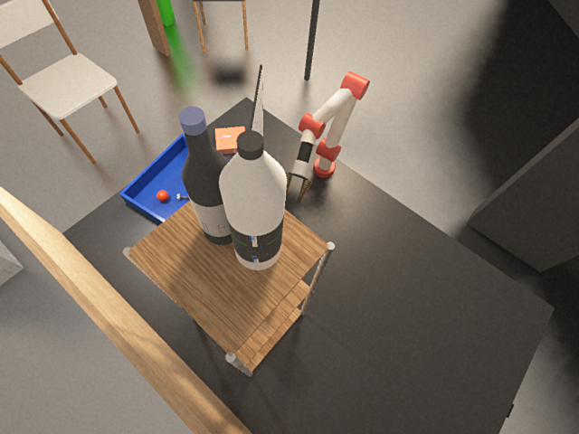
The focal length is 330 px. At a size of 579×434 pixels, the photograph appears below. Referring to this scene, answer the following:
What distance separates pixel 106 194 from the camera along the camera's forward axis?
2.22m

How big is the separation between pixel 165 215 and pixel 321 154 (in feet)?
2.28

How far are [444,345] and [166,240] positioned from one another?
1053 millimetres

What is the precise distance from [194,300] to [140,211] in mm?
892

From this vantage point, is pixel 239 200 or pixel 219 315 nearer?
pixel 239 200

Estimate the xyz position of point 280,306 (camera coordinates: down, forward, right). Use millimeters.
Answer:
(242, 899, -23)

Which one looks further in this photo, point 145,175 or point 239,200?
point 145,175

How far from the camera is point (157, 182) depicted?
143.5 cm

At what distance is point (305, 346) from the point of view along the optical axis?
1160mm

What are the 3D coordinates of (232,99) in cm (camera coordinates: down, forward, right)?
(-95.1, 268.7, -45.9)

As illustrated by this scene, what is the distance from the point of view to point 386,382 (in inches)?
44.11

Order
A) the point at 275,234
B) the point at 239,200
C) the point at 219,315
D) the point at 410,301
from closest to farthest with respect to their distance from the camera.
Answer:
1. the point at 239,200
2. the point at 275,234
3. the point at 219,315
4. the point at 410,301

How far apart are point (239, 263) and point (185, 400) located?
0.31 meters

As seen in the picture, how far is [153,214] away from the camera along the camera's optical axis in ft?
4.21

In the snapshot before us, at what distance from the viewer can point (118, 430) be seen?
63.65 inches

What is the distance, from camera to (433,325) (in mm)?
1217

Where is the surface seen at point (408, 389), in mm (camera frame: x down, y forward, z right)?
(581, 1115, 401)

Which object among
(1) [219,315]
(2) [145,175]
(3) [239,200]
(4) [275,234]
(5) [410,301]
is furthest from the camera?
(2) [145,175]

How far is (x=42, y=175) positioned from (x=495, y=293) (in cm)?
273.5

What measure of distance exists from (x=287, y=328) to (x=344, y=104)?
845 millimetres

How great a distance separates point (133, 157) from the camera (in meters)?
2.37

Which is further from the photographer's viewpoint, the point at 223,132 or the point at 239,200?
the point at 223,132

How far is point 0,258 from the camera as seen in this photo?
1793mm
